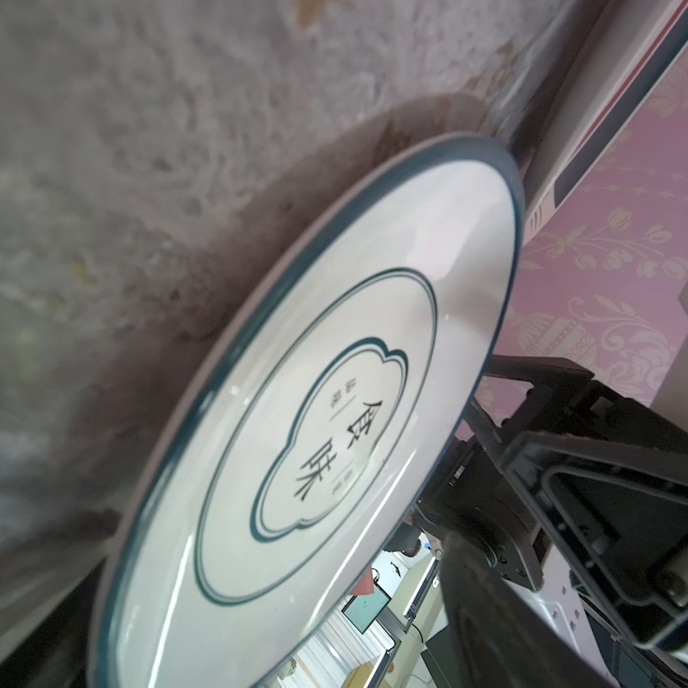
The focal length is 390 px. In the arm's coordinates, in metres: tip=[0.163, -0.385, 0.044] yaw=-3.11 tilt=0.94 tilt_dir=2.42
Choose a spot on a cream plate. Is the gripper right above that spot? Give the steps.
Cream plate: at (314, 421)
Spot straight below the gripper: (253, 517)
Offset right in the picture ≈ 0.027 m
Offset up in the picture ≈ 0.004 m
Picture right, in the arm's axes = (cos(yaw), sin(yaw)) = (cos(-3.11), sin(-3.11)) = (-1.000, -0.032)
Picture up, in the arm's axes = (-sin(yaw), cos(yaw)) = (0.032, -1.000)
Move = offset right × picture right + offset up × picture up = 0.027 × (-1.000, -0.032) + 0.004 × (0.032, -1.000) = (-0.027, -0.005) m
New position = tip + move = (0.163, -0.385) + (-0.027, -0.005) = (0.136, -0.390) m
Length of the move = √((-0.027)² + (-0.005)²) = 0.027 m
Lined up (within 0.02 m)? 0.027 ≥ 0.02, so no
